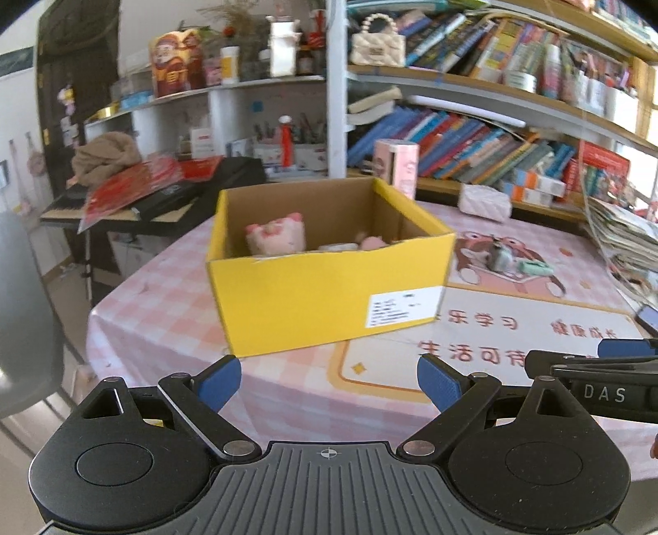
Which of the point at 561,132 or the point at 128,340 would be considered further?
the point at 561,132

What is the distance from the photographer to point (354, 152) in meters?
0.780

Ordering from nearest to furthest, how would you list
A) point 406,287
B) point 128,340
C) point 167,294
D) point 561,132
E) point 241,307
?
point 241,307
point 406,287
point 128,340
point 167,294
point 561,132

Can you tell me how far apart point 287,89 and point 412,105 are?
479 millimetres

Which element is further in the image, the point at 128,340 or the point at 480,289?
the point at 480,289

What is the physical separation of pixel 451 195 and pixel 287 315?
61.6cm

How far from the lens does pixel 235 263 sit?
24.4 centimetres

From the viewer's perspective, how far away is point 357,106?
687 millimetres

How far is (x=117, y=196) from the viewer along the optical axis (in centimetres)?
70.3

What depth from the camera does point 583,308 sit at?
369 millimetres

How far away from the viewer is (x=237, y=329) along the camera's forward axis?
28.2cm

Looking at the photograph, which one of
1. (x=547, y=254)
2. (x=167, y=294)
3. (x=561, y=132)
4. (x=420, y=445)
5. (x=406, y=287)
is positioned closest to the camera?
(x=420, y=445)

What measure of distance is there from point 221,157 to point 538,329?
2.933 feet

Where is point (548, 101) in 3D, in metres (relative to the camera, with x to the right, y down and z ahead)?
(0.518, -0.434, 0.496)

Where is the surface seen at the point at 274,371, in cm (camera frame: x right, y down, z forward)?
(-5.7, 8.7, 29.3)

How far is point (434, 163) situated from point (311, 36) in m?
0.507

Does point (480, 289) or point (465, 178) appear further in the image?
point (465, 178)

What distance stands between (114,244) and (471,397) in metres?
1.635

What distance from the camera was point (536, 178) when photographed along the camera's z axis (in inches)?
24.52

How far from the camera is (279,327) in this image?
294 mm

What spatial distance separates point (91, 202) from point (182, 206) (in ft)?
1.268

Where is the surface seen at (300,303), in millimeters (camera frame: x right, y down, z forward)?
(-29, 18, 284)

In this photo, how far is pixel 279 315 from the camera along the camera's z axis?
11.26 inches
